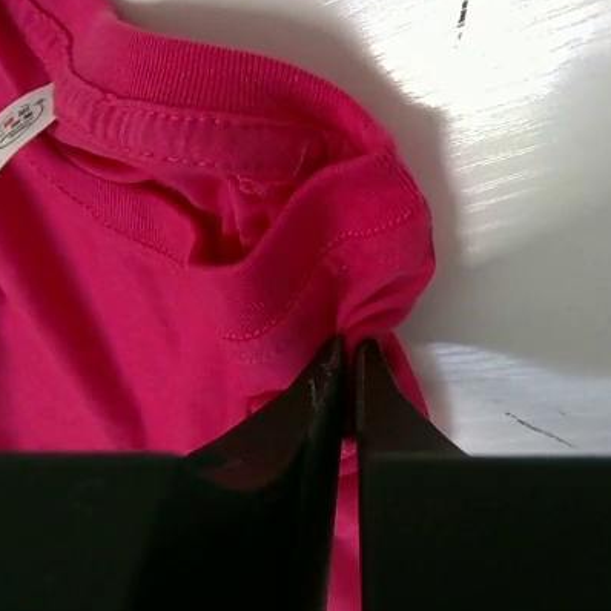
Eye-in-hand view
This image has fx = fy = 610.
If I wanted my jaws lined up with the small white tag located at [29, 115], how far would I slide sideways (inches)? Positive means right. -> -3.3
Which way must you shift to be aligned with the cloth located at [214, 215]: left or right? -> left
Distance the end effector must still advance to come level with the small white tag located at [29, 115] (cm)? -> 4.9
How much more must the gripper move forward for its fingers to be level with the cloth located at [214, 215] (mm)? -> 27
